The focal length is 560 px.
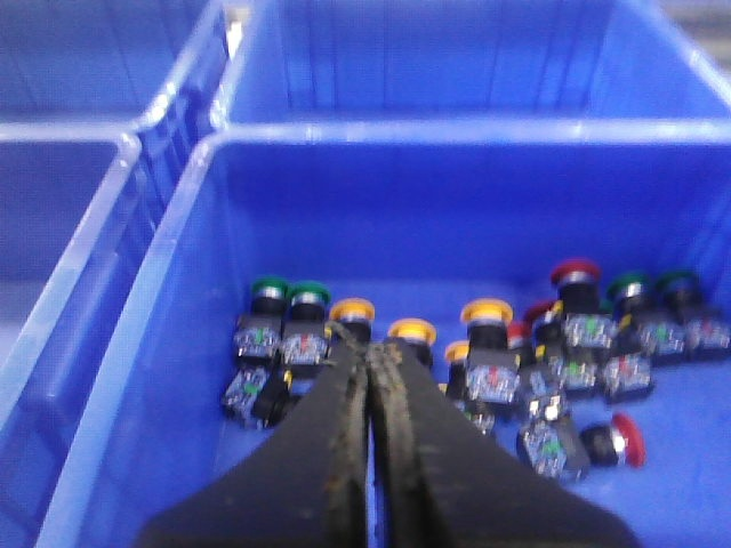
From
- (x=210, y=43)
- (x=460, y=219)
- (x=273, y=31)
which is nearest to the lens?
(x=460, y=219)

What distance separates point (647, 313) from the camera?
17.90 inches

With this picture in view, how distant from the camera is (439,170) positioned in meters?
0.424

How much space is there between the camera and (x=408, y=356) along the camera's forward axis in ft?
0.389

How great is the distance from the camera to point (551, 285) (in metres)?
0.511

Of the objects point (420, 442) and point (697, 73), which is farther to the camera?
point (697, 73)

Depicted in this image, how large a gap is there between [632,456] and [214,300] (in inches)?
11.88

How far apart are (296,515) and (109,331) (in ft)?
1.032

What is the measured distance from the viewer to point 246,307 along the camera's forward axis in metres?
0.467

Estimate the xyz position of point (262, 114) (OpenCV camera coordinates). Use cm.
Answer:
(-10.7, -13.7, 57.3)

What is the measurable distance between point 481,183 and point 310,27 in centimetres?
35.5

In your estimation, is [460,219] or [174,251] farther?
[460,219]

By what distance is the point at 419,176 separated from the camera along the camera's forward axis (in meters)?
0.428

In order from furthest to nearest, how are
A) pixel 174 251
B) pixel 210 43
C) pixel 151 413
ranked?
1. pixel 210 43
2. pixel 174 251
3. pixel 151 413

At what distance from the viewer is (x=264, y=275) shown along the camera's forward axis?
49.4 cm

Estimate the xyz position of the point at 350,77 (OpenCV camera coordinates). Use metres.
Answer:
(-0.021, -0.218, 0.714)

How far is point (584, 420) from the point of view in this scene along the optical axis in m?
0.421

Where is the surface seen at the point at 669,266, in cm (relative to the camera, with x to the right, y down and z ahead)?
(26.6, 1.6, 49.4)

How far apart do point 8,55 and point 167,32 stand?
0.657 feet

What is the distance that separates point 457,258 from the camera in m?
0.489

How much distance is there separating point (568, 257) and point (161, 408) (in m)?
0.349

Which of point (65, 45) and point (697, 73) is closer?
point (697, 73)
